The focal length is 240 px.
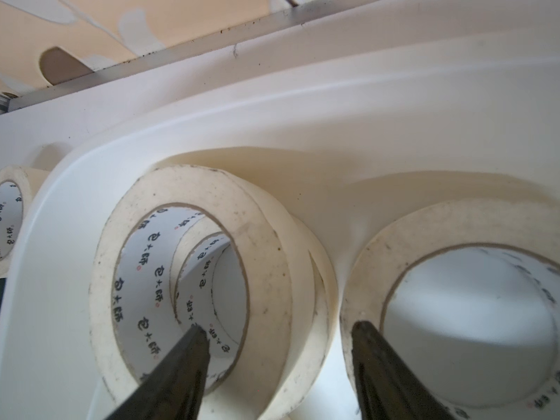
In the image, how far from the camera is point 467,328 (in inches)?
4.91

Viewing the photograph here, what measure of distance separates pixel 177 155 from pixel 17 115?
1.290ft

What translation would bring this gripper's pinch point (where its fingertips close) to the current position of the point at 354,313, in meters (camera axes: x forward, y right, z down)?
(0.019, 0.033, -0.004)

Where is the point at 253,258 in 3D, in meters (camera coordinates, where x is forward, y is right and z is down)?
(0.092, -0.010, 0.018)

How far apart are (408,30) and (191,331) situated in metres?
0.23

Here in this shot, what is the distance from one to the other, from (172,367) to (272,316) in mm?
35

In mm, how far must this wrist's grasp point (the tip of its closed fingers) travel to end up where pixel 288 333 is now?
13

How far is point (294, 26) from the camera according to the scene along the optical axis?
203 millimetres

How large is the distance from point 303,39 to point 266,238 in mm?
193

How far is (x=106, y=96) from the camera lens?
272mm

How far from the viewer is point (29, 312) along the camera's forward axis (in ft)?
0.42

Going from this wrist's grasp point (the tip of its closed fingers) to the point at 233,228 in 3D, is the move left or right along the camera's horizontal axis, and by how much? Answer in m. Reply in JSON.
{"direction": "left", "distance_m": 0.021}

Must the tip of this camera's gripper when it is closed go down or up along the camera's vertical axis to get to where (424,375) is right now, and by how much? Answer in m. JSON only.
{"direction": "down", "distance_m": 0.032}

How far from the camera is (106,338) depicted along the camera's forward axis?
0.11m

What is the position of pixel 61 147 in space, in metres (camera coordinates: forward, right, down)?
(0.280, -0.270, -0.072)

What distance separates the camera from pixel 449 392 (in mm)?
125

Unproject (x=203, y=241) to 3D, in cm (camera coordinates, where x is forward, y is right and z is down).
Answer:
(14.6, -4.8, 1.8)

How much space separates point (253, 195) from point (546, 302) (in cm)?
14.7

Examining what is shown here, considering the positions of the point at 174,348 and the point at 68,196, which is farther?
the point at 68,196

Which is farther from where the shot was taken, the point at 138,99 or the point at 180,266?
the point at 138,99

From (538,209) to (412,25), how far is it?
154mm

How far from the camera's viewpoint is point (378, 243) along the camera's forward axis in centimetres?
11.4

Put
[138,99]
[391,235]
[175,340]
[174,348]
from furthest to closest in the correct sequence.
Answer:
[138,99] > [175,340] > [391,235] > [174,348]

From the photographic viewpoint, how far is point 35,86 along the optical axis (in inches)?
12.35

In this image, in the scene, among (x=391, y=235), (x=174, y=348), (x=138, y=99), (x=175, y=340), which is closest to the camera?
(x=174, y=348)

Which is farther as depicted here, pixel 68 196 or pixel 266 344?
pixel 68 196

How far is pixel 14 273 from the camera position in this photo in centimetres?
12.7
